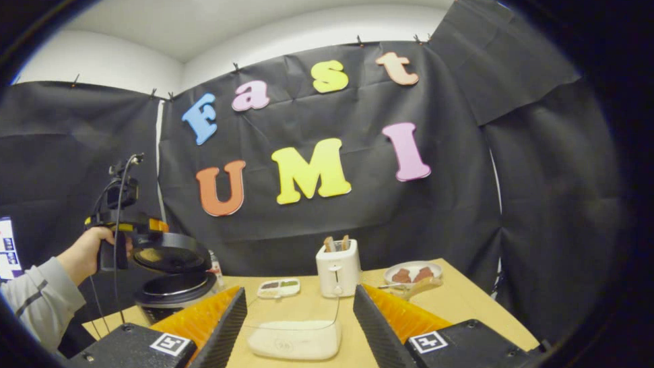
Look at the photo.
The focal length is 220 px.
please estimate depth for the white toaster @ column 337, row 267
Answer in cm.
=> 59.4 cm.
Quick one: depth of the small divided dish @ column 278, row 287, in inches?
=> 27.6 in.
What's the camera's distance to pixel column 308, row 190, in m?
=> 1.023 m.
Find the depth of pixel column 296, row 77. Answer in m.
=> 1.111 m.
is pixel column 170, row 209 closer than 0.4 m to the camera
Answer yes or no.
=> No.
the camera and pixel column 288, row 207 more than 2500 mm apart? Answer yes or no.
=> No.
